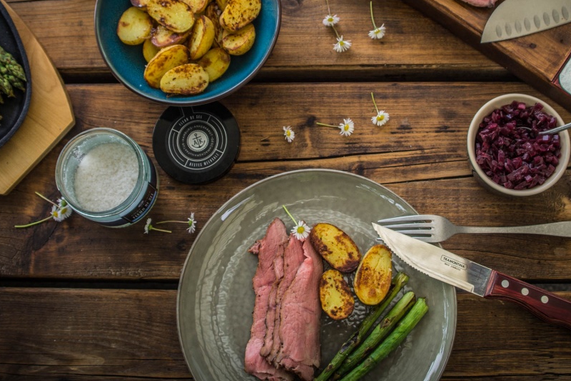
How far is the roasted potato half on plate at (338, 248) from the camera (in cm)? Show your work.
Edge pixels: (313, 225), (356, 268)
True size: about 5.9 cm
Size in pixels = sqrt((356 - 313)^2 + (268 - 225)^2) = 61 px
Focal length: about 700 px
Depth = focal length * true size / size in pixels = 700 * 5.9 / 61 = 67.7 cm
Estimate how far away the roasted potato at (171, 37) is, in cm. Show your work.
Edge pixels: (150, 36), (186, 39)
True size: about 3.5 cm
Size in pixels = sqrt((186 - 150)^2 + (39 - 36)^2) = 36 px
Depth = focal length * true size / size in pixels = 700 * 3.5 / 36 = 68.1 cm
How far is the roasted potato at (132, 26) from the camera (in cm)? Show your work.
Edge pixels: (133, 6), (133, 45)
True size: about 3.9 cm
Size in pixels = 45 - 6 = 39 px
Depth = focal length * true size / size in pixels = 700 * 3.9 / 39 = 70.0 cm
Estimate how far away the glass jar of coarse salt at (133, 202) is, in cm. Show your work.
Edge pixels: (54, 177), (157, 177)
True size: about 10.1 cm
Size in pixels = 157 - 54 = 103 px
Depth = focal length * true size / size in pixels = 700 * 10.1 / 103 = 68.6 cm
